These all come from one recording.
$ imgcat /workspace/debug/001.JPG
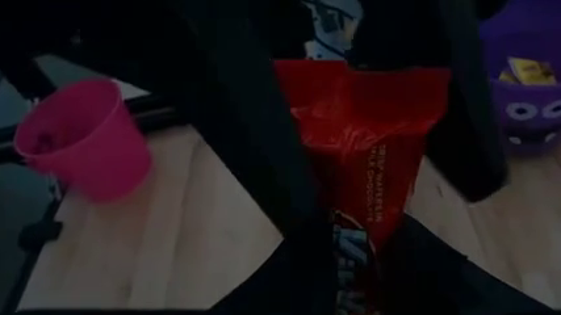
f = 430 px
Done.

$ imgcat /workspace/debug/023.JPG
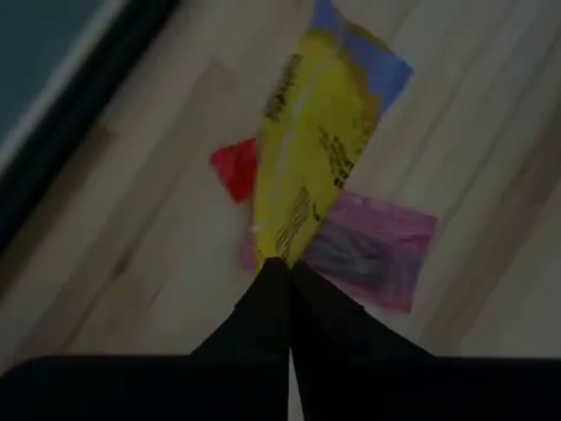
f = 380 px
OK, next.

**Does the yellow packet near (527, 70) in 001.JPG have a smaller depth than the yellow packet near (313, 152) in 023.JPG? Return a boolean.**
False

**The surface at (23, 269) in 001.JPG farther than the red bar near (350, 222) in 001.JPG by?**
0.501 m.

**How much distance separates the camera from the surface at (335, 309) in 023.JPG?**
0.075 m.

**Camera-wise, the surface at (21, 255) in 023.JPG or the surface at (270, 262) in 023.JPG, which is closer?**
The surface at (270, 262) in 023.JPG.

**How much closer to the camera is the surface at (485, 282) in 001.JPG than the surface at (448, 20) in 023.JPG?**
0.195 m.

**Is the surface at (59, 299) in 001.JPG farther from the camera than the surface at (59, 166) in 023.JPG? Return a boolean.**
True

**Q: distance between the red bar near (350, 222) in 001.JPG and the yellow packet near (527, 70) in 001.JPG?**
0.474 m.

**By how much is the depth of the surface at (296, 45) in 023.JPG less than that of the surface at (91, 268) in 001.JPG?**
0.308 m.

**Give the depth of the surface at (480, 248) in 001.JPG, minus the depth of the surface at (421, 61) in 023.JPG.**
0.169 m.

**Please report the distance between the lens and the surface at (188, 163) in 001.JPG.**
0.639 m.

